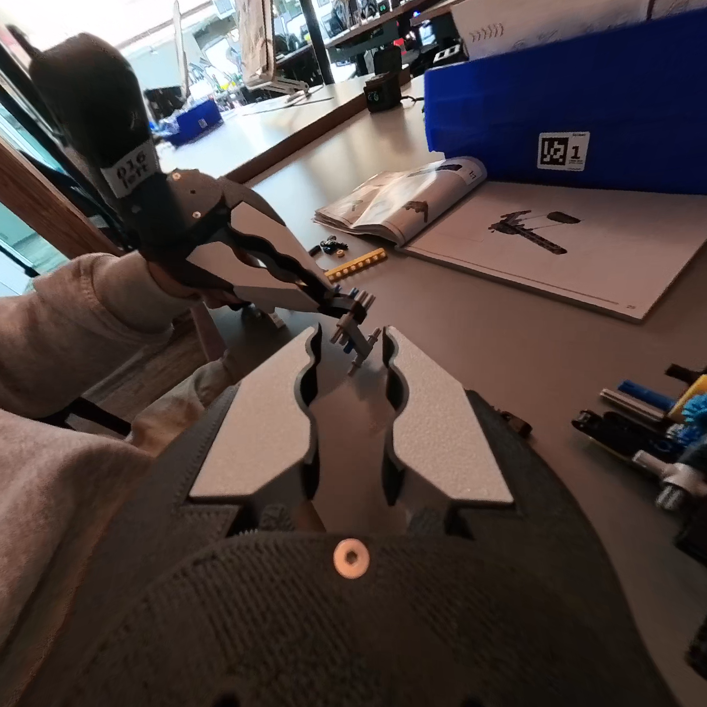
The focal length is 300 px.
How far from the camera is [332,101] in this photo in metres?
0.813

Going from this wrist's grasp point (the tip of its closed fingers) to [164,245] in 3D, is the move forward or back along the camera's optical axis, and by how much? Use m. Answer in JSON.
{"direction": "forward", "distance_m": 0.055}

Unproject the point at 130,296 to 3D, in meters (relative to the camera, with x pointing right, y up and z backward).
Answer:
(-0.203, 0.052, -0.270)

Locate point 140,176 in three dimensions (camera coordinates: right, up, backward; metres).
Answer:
(-0.151, 0.126, -0.210)

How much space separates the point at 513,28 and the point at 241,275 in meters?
0.273

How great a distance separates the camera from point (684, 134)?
190mm

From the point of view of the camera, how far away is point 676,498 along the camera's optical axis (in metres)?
0.090

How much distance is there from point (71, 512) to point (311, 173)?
58.8 centimetres

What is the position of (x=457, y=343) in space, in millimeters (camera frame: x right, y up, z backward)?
(71, 7, -201)

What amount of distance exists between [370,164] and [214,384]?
0.418m

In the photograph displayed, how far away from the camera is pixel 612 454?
0.132m

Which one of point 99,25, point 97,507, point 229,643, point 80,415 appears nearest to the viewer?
point 229,643

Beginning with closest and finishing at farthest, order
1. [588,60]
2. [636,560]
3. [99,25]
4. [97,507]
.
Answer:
[636,560]
[97,507]
[588,60]
[99,25]

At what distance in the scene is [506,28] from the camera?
0.225m

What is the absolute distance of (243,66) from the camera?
1.127 meters

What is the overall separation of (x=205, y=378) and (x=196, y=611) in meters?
0.325

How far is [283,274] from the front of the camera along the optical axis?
0.238m

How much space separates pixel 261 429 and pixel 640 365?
0.616 feet

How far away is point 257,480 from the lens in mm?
66

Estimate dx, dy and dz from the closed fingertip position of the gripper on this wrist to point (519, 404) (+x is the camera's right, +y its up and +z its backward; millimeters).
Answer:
(90, -42, -9)

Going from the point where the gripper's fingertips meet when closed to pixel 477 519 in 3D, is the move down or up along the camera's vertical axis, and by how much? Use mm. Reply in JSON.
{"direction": "down", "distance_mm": 48}

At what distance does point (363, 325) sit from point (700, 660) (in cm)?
21.2

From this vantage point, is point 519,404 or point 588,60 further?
point 588,60

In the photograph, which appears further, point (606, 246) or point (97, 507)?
point (606, 246)

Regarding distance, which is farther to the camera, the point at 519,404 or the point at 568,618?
the point at 519,404

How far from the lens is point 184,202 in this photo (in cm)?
21.8

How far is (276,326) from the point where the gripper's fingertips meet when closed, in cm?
14.4
